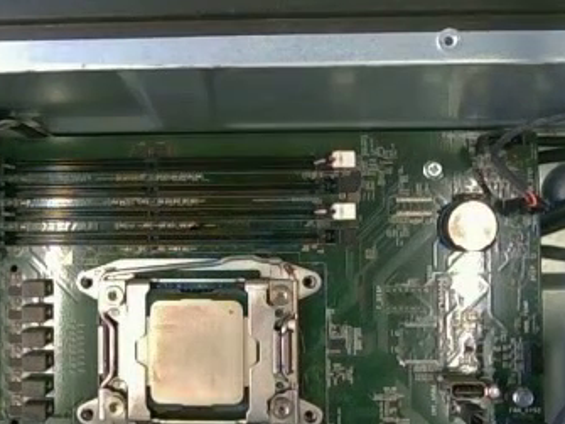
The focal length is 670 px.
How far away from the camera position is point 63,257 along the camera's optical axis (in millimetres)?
276

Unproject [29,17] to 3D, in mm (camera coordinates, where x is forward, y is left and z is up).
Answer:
(132, 52, 40)

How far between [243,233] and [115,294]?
59 mm

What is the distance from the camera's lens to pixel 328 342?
285 millimetres

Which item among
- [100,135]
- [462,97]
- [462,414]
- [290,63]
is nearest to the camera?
[290,63]

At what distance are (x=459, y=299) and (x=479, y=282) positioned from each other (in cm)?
1.1

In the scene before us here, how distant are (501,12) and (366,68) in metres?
0.028

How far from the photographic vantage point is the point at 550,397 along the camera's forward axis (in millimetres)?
305

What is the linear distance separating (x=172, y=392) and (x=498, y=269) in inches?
5.66

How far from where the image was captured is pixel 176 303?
10.71 inches

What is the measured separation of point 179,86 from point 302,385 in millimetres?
143

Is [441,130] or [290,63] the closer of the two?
[290,63]

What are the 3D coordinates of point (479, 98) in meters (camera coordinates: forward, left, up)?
(0.230, -0.064, 0.037)

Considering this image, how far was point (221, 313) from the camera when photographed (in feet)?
0.897

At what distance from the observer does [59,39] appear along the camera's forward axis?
0.132 metres

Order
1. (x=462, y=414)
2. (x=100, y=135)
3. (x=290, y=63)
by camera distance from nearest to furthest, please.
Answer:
(x=290, y=63) → (x=100, y=135) → (x=462, y=414)

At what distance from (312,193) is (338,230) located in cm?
1.9

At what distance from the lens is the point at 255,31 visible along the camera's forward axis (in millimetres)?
136

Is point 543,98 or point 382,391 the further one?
point 382,391

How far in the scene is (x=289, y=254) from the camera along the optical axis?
11.19 inches

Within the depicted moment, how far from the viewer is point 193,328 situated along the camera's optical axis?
272mm

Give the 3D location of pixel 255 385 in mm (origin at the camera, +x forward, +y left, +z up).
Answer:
(274, 12, -71)
